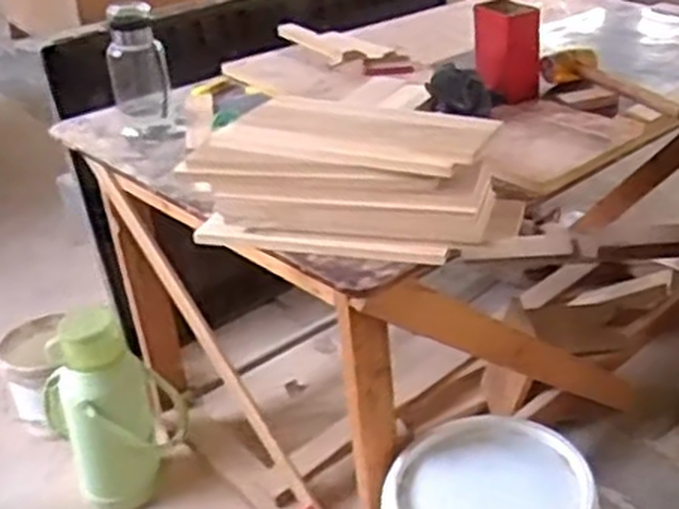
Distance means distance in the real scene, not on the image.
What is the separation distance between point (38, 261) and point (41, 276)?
0.058 meters

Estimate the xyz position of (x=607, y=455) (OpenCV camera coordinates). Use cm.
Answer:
(55.4, 41.9, 173.4)

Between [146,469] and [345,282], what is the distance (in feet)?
2.712

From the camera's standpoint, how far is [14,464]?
1983mm

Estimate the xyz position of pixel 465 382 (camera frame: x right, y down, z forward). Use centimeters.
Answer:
(27.7, 27.9, 187.3)

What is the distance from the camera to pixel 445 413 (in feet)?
6.176

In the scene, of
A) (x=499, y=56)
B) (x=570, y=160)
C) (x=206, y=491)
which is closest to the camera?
(x=570, y=160)

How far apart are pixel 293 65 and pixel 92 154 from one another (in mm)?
459

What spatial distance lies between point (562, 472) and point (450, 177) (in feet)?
1.689

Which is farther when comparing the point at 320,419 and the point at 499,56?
the point at 320,419

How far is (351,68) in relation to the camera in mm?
1683

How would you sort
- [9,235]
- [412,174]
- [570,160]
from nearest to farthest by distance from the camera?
[412,174], [570,160], [9,235]

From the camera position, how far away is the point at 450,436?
1.317 meters

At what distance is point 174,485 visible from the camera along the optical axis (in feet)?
5.705

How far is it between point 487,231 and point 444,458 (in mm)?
411

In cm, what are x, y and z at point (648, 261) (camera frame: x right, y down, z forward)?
(80.8, 2.0, 215.3)

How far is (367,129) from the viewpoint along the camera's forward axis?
1088mm

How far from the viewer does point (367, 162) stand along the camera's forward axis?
41.92 inches

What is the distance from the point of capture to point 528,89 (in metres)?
1.533

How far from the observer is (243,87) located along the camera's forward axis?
5.453ft

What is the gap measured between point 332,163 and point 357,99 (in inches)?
19.53

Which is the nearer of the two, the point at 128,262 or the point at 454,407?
the point at 128,262
